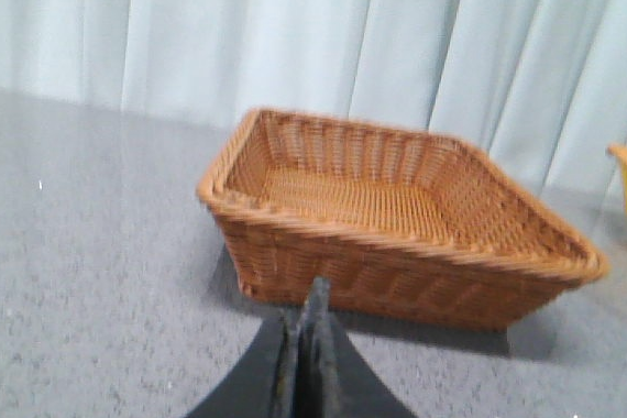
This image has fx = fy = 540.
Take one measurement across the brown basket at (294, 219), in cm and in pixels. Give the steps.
Actual size ≈ 23.1 cm
Opposite edges: (199, 196), (595, 248)
Size in pixels = √((595 − 199)² + (248 − 196)²) = 399 px
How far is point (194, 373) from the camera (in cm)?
25.7
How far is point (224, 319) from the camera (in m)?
0.306
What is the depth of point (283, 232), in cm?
28.1
